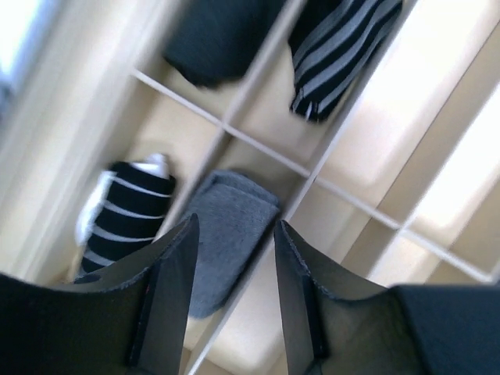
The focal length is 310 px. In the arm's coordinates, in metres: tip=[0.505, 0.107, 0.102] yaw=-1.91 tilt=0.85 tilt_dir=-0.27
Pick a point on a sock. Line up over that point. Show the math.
Sock: pixel (337, 34)
Where the gripper would land: (242, 219)
Error right in the image ≈ 0.052 m
Error up in the image ≈ 0.105 m
Image right, in the arm's axes = (cos(yaw), sin(yaw)) = (cos(-1.91), sin(-1.91)) = (-0.333, -0.943)
Image up, in the arm's axes = (-sin(yaw), cos(yaw)) = (0.943, -0.333)
Move = error right * image right + error up * image up = 0.052 * (-0.333, -0.943) + 0.105 * (0.943, -0.333) = (0.082, -0.084) m
New position = tip + move = (0.505, 0.107) + (0.082, -0.084) = (0.587, 0.023) m
Length of the move = sqrt(0.082^2 + (-0.084)^2) = 0.117 m
Lined up to begin with (within 0.02 m)? 0.117 >= 0.02, so no
